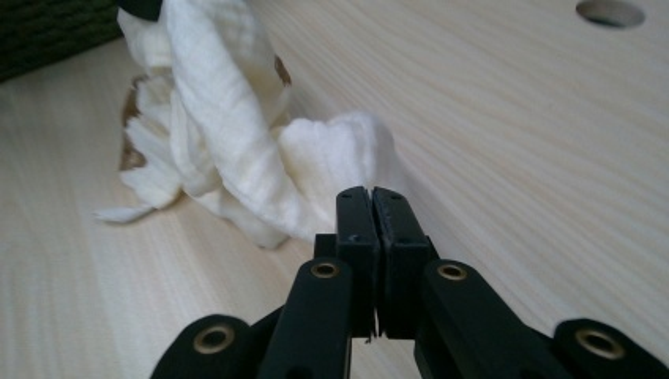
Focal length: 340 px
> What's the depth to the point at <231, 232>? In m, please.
0.189 metres.
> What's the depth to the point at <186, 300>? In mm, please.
169 millimetres.
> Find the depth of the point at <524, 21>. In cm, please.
27.8 centimetres.
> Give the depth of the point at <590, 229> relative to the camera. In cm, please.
17.4 centimetres.
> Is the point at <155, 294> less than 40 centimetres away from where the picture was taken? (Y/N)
Y.
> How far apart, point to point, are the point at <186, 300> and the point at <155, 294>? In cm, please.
1.8 centimetres.
